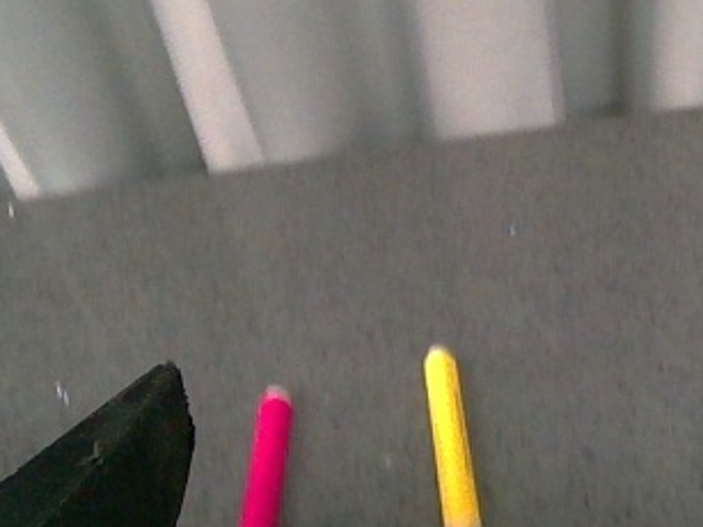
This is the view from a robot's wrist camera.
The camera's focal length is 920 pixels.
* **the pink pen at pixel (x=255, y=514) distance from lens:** 41.5 cm
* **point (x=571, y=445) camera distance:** 41.9 cm
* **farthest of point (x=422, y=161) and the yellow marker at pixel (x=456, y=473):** Point (x=422, y=161)
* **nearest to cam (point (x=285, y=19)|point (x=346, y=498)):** Point (x=346, y=498)
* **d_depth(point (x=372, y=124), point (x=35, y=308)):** 9.3 cm
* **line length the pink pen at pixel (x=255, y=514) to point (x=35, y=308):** 22.5 cm
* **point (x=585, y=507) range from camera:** 39.3 cm
